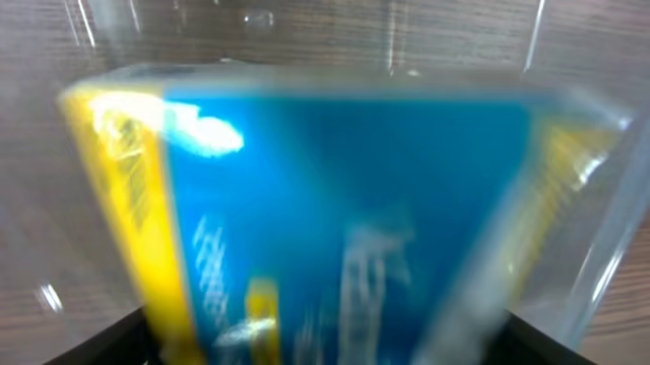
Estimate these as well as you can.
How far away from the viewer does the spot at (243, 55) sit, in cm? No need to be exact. Roughly 13 cm from the viewpoint.
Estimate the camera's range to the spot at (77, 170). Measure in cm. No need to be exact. 13 cm, roughly.
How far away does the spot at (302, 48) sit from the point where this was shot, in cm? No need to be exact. The depth is 13 cm.
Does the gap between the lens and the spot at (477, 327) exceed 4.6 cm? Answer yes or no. Yes.
